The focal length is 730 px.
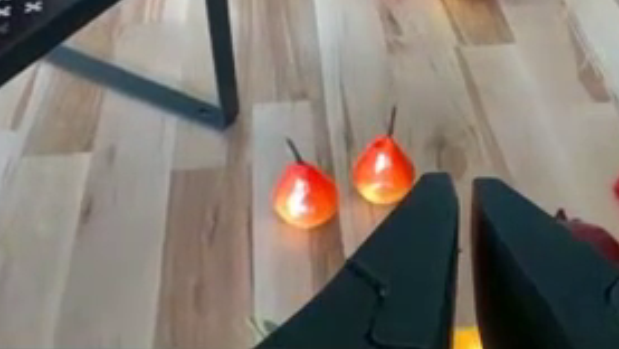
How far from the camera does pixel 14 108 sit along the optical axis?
1.481 ft

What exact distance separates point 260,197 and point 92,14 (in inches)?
5.51

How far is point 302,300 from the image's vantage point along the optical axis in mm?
352

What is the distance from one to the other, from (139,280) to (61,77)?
17.0 cm

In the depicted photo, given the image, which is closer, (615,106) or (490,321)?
(490,321)

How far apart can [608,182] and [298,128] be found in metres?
0.180

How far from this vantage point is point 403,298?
7.0 centimetres

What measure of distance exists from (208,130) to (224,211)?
6.2 centimetres

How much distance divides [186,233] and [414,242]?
1.018 feet

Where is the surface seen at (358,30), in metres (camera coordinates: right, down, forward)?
(0.034, -0.099, 0.492)

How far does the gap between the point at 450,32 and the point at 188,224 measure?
0.734ft

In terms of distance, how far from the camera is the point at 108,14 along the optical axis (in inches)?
20.23

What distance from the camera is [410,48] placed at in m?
0.477

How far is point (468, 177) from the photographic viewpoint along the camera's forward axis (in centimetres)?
39.7

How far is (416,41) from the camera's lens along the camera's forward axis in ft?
1.582

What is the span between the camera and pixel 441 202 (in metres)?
0.094

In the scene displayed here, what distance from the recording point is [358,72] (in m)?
0.462

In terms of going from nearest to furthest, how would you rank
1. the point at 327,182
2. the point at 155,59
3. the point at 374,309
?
1. the point at 374,309
2. the point at 327,182
3. the point at 155,59

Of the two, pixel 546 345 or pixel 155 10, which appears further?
pixel 155 10

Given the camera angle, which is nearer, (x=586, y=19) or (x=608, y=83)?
(x=608, y=83)

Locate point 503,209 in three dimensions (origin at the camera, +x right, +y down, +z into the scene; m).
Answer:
(0.025, 0.004, 0.091)

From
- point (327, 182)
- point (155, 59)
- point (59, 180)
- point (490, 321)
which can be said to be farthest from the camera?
point (155, 59)

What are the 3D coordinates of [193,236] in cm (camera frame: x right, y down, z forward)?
(-5.7, 3.0, 38.1)
